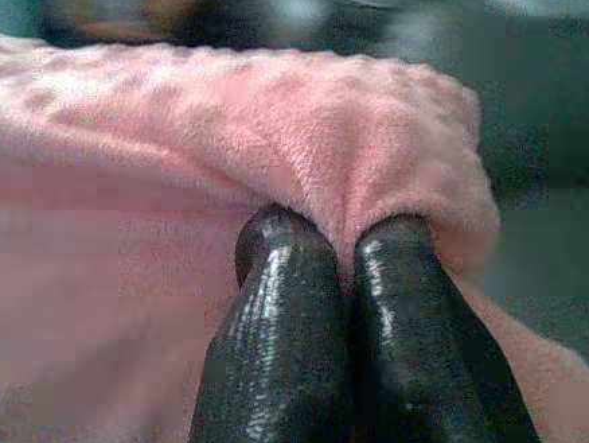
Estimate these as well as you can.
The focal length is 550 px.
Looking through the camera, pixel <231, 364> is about six centimetres away.
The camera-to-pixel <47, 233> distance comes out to eleven centimetres.
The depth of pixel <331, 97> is ten centimetres.
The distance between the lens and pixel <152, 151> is ten centimetres.
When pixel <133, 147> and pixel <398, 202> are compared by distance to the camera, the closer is pixel <398, 202>.
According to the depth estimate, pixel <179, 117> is eleven centimetres from the camera.
